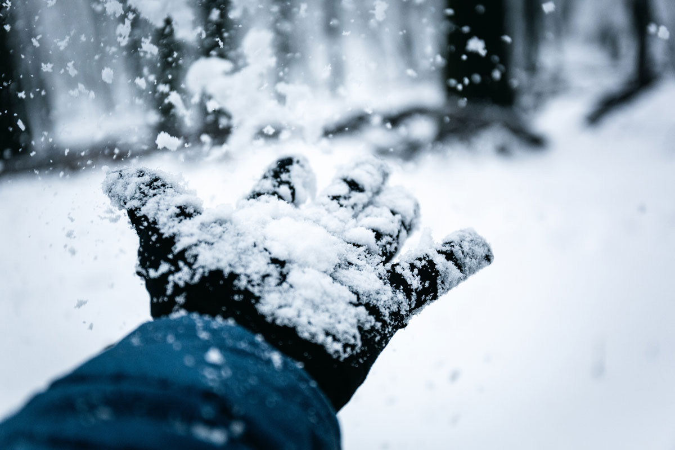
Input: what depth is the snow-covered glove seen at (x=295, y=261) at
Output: 0.219 metres, roughly.
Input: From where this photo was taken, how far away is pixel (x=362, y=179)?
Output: Roughly 0.294 metres from the viewpoint.
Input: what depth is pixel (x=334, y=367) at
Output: 0.198 metres.
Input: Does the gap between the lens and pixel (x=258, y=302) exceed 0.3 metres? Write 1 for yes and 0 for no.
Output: 0
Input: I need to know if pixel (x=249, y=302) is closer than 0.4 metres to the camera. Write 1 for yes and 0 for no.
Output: 1
